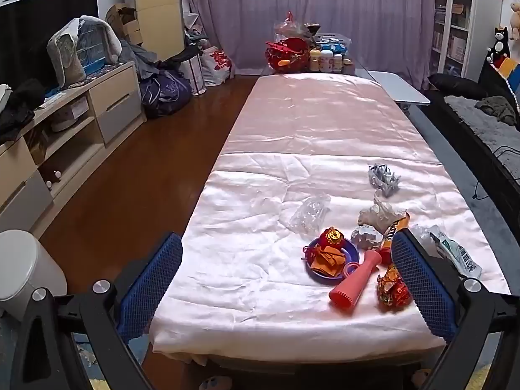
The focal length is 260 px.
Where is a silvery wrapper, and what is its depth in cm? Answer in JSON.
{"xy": [384, 179], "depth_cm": 46.6}
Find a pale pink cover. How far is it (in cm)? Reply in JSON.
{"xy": [242, 295], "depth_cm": 30.5}
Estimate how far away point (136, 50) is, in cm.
161.1
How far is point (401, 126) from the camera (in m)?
0.711
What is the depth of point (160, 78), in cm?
174.4
